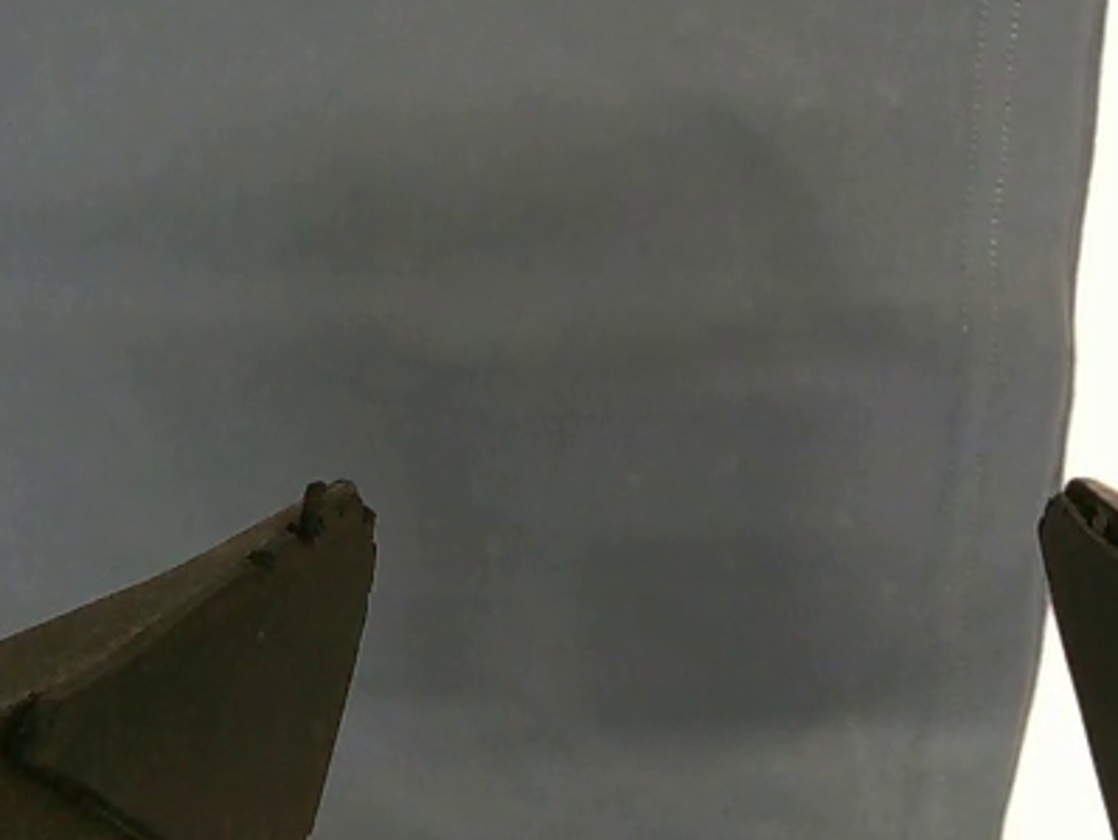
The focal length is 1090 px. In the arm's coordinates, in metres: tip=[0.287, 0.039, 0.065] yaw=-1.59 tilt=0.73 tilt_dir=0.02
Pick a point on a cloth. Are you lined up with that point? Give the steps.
Cloth: pixel (341, 77)
Where the gripper would land if it went straight down: (706, 402)
Error right in the image ≈ -0.073 m
Error up in the image ≈ 0.067 m
Image right, in the arm's axes = (cos(yaw), sin(yaw)) = (cos(-1.59), sin(-1.59)) = (-0.019, -1.000)
Image up, in the arm's axes = (-sin(yaw), cos(yaw)) = (1.000, -0.019)
Move = error right × image right + error up × image up = -0.073 × (-0.019, -1.000) + 0.067 × (1.000, -0.019) = (0.068, 0.072) m
Goal = tip + move = (0.287, 0.039) + (0.068, 0.072) = (0.355, 0.111) m
Distance to move = √(0.068² + 0.072²) = 0.099 m
Lined up (within 0.02 m)? 0.099 ≥ 0.02, so no
